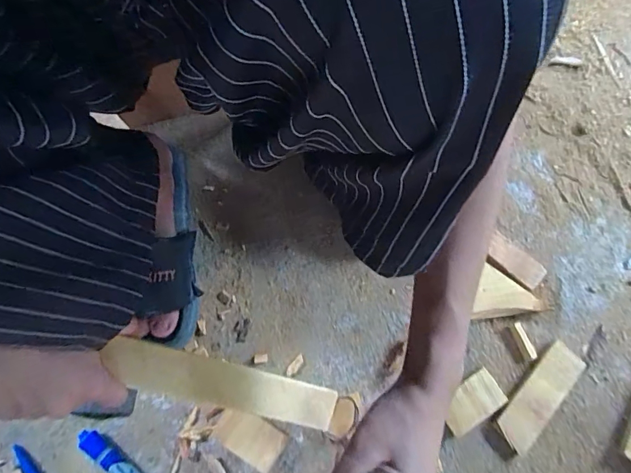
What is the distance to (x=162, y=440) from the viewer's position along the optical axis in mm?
497

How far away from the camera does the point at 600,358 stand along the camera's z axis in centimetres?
49.5

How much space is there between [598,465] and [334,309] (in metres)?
0.329

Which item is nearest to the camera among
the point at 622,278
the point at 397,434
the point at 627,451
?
the point at 397,434

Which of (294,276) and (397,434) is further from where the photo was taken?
(294,276)

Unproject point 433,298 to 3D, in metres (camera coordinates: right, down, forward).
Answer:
(0.085, 0.044, 0.311)

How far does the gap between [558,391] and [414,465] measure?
28.3cm

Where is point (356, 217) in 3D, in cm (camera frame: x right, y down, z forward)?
(2.9, -1.4, 30.1)

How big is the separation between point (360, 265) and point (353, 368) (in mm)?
118

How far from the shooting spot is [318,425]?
0.456 m

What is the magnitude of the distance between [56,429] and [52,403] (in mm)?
213

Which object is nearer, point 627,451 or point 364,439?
point 364,439

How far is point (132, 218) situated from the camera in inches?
12.47

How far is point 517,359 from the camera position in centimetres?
49.9

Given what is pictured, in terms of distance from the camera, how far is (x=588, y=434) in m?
0.479

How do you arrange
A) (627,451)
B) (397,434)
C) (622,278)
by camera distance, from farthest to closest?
1. (622,278)
2. (627,451)
3. (397,434)

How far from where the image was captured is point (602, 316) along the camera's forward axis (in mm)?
506

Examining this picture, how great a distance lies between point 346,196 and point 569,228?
0.375m

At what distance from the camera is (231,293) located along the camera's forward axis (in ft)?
1.736

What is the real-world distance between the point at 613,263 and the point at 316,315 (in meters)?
0.370

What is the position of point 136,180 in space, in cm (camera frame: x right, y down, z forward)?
(-13.3, -4.3, 33.1)

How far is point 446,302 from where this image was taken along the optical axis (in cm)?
30.4
